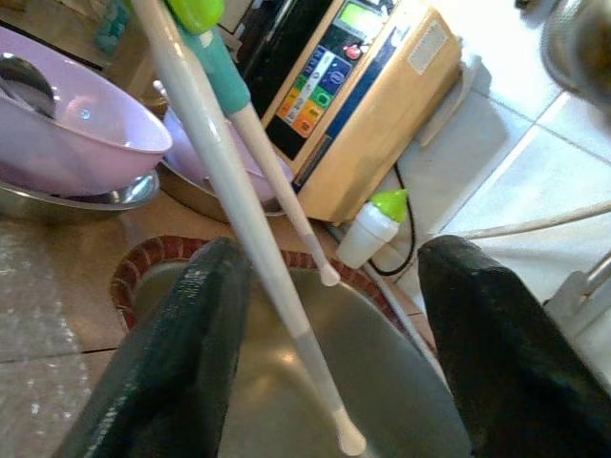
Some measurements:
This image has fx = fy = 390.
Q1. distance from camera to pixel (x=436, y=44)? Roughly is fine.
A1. 0.42 metres

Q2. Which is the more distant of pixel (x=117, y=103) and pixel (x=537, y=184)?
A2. pixel (x=537, y=184)

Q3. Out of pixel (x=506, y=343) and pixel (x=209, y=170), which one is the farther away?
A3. pixel (x=209, y=170)

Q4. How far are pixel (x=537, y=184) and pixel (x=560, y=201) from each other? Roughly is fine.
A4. 0.03 metres

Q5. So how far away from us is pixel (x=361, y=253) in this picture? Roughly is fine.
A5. 0.48 metres

